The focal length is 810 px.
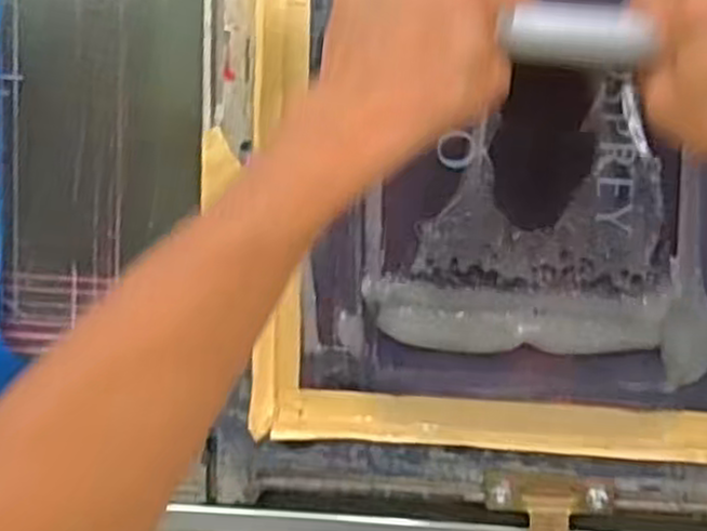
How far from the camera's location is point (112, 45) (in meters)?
0.56

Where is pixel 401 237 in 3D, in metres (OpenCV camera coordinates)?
(0.034, -0.020, 0.542)

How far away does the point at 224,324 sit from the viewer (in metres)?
0.35

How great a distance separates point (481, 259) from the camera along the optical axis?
53.5cm

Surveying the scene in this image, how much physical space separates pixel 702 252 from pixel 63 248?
0.42 meters

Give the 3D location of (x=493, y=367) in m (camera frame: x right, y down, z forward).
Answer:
(0.096, 0.066, 0.545)

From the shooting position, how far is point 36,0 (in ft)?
1.82

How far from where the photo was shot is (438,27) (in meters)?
0.35

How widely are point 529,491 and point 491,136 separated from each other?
229mm

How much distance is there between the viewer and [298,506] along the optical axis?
58.0cm

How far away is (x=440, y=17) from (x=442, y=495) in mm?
329

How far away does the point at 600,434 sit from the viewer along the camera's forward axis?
0.52 meters

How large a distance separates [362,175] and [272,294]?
0.06 meters

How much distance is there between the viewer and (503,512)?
53.5 centimetres

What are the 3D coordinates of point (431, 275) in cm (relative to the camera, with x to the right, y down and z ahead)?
(5.5, 0.5, 54.3)

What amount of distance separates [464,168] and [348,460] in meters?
0.20

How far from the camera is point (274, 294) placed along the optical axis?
361 millimetres

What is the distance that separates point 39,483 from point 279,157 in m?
0.14
